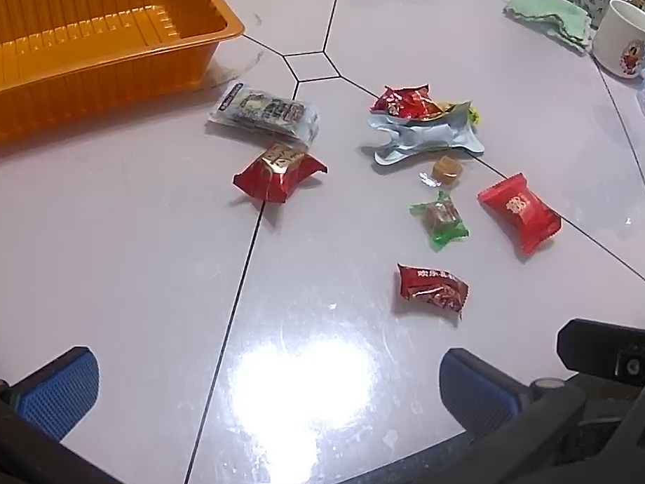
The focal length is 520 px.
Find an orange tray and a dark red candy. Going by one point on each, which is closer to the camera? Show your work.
Orange tray: at (93, 36), depth ≈ 52.0 cm
Dark red candy: at (280, 168), depth ≈ 37.2 cm
Compare the depths: 37.2 < 52.0
Closer to the camera: dark red candy
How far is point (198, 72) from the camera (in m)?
0.464
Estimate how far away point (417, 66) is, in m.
0.528
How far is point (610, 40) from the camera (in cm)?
54.9
